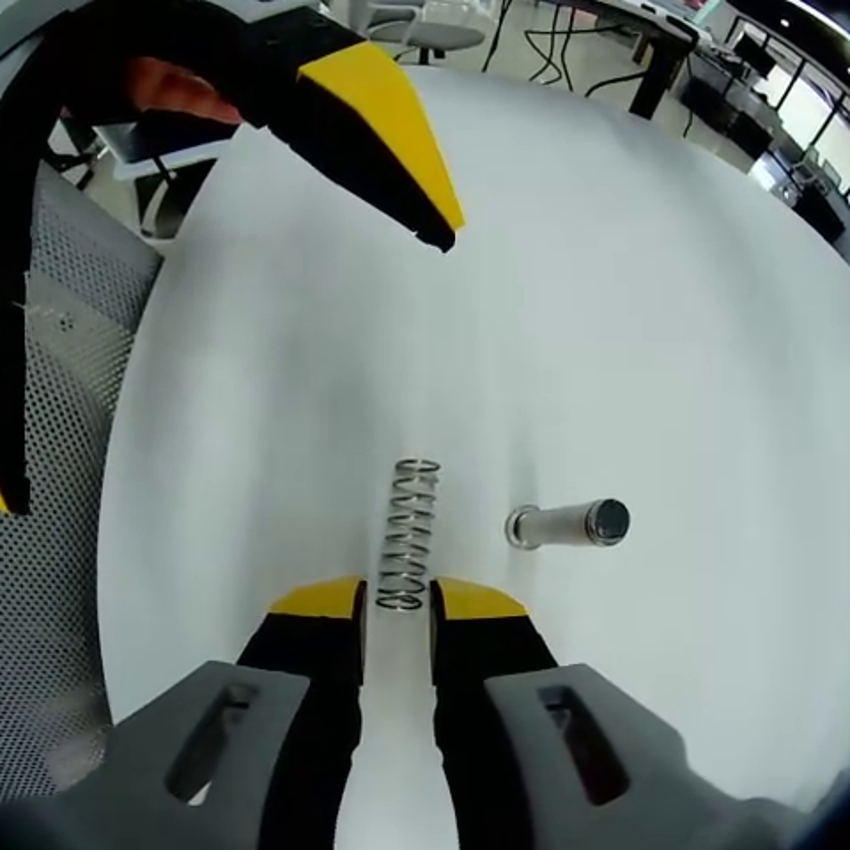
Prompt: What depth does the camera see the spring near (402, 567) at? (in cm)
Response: 12.1 centimetres.

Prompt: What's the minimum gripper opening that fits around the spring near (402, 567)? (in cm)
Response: 1.5 centimetres.

